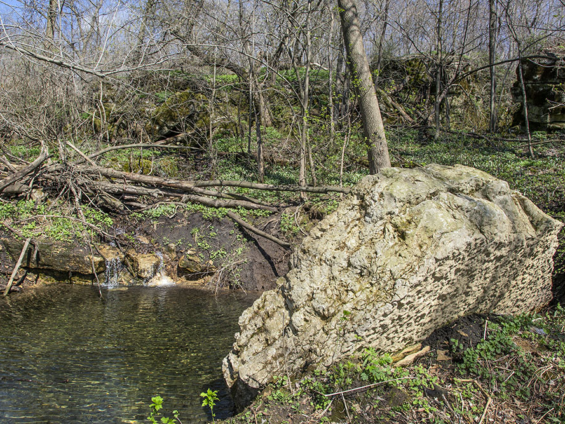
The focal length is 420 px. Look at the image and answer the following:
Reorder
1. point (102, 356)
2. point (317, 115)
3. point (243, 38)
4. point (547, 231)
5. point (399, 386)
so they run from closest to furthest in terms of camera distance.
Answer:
point (399, 386) < point (547, 231) < point (102, 356) < point (243, 38) < point (317, 115)

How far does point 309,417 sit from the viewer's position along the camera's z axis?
3185 mm

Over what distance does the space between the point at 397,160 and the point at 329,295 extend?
898 centimetres

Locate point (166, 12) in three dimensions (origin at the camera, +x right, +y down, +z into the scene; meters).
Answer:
(-3.48, -6.01, 12.51)

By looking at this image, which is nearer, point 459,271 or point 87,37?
point 459,271

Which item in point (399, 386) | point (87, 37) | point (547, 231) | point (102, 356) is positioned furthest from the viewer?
point (87, 37)

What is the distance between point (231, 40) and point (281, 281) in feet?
25.3

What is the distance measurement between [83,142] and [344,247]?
1080 centimetres

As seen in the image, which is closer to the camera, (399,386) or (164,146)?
(399,386)

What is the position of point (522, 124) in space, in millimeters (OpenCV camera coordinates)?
(8443, -3083, 14708)

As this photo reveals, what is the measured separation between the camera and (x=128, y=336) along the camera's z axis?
242 inches

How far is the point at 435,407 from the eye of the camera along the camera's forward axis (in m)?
3.16

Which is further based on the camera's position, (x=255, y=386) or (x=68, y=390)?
(x=68, y=390)

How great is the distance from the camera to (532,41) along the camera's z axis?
43.9 feet

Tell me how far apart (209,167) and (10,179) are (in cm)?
526

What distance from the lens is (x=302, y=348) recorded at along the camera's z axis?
144 inches

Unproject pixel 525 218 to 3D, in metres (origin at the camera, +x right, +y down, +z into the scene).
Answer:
(2.55, 0.07, 4.39)

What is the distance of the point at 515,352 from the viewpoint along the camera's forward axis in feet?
11.9

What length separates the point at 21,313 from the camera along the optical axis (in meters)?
6.94

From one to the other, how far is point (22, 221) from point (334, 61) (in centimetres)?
1267

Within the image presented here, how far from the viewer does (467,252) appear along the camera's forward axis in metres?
3.57

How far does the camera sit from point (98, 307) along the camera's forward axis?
7438mm

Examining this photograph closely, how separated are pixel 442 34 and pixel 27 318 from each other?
603 inches
